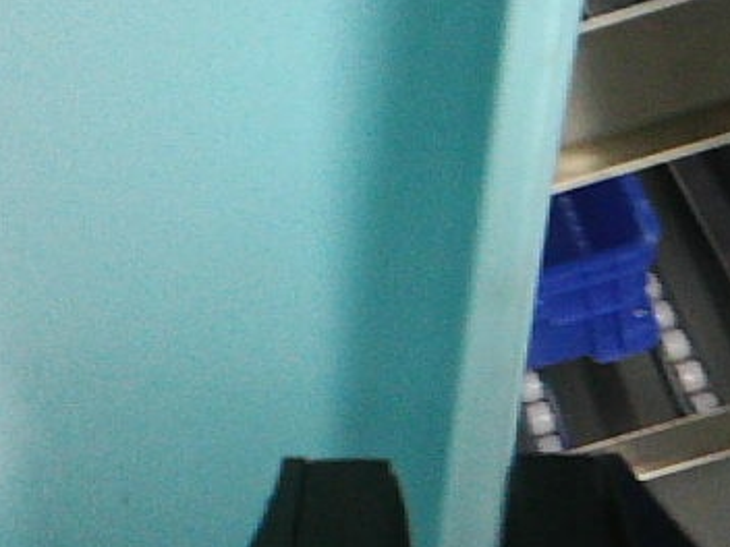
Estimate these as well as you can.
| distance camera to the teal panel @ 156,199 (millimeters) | 181 |
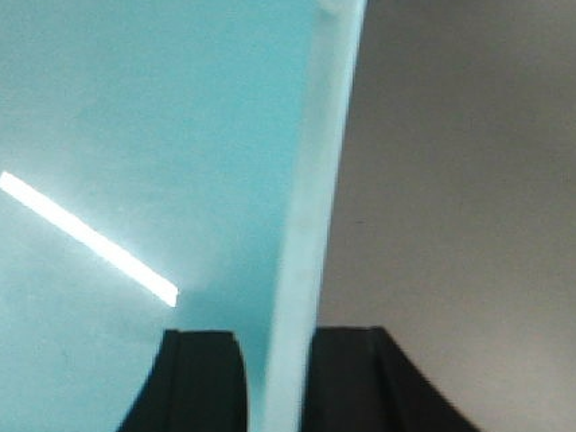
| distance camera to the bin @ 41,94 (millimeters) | 170 |
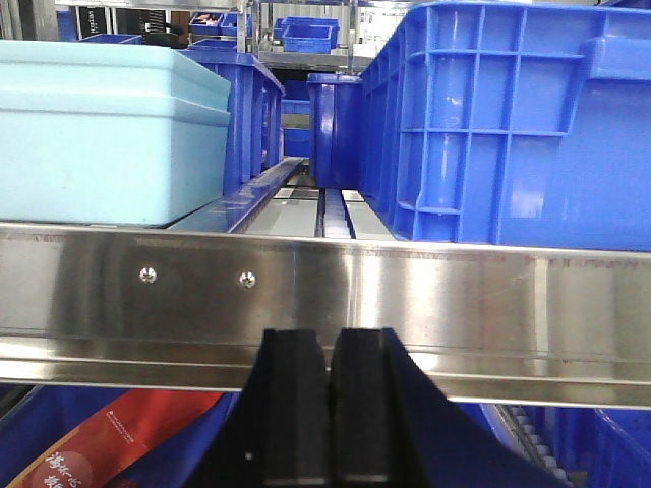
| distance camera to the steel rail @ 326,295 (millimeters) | 286 |
